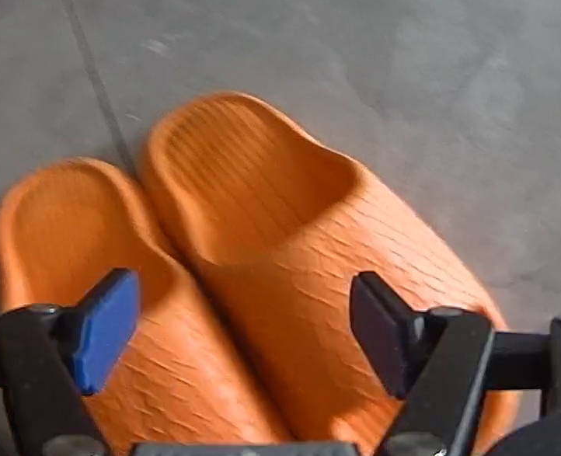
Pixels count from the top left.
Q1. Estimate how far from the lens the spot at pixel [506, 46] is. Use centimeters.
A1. 37.3 cm.

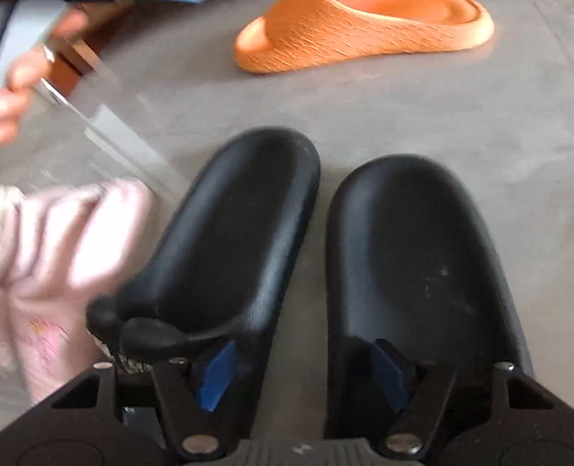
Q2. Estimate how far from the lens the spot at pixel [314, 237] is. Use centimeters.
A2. 23.5 cm.

